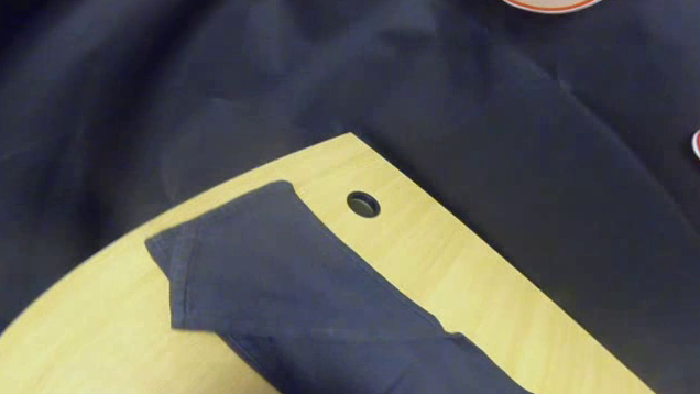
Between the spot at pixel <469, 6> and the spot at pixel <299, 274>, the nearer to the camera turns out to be the spot at pixel <299, 274>.
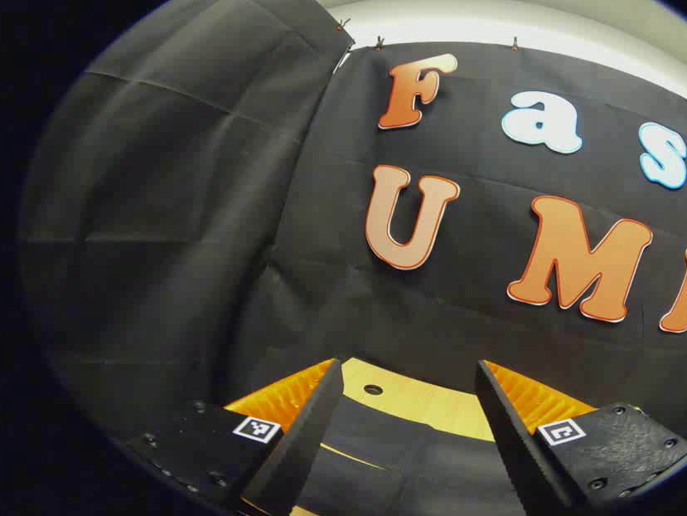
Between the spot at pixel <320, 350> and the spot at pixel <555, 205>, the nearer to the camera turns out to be the spot at pixel <555, 205>.
